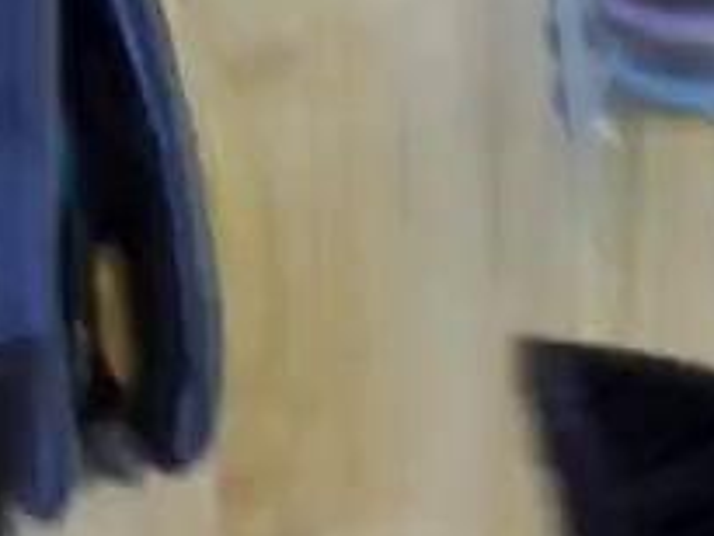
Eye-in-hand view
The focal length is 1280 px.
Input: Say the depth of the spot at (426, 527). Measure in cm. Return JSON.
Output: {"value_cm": 52.1}
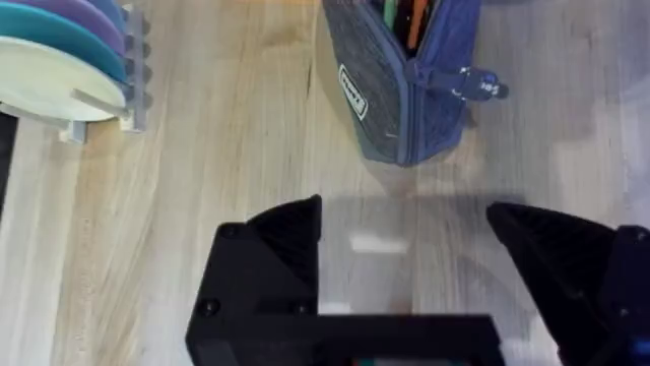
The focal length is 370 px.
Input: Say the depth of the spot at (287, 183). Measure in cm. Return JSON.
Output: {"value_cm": 30.7}
